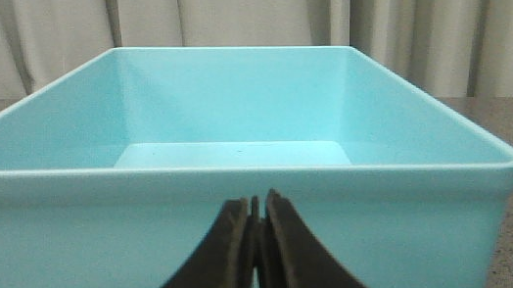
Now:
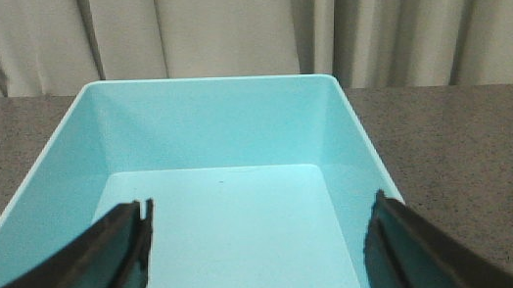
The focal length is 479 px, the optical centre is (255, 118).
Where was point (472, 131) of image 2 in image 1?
[495, 122]
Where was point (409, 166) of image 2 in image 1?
hidden
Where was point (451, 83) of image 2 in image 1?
[469, 94]
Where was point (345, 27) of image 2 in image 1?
[361, 34]
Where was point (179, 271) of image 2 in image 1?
hidden
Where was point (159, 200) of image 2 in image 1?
[177, 164]
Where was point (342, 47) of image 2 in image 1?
hidden
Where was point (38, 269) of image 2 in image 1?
on the gripper
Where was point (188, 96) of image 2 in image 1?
[209, 64]
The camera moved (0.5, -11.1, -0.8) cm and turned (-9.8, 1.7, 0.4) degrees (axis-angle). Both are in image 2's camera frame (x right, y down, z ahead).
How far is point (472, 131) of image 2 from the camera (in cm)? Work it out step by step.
In image 1: (495, 122)
Lens distortion: small
With the camera's turn undone = (495, 122) rotated by (9.8, -1.7, -0.4) degrees = (480, 38)
Disparity in y = 38 - 131 = -93 px
Pixels from centre = 38 - 118 = -80 px
Depth = (focal length × move down - pixels from centre × move ahead) / disparity = (479 × (-11.1) - (-80) × (-0.8)) / (-93) = (-5316.9 - 64) / (-93) = -5380.9 / (-93) = 57.9 cm
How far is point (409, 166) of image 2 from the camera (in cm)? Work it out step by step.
In image 1: hidden, so can't triangulate
Depth by eye ≈ 51.3 cm
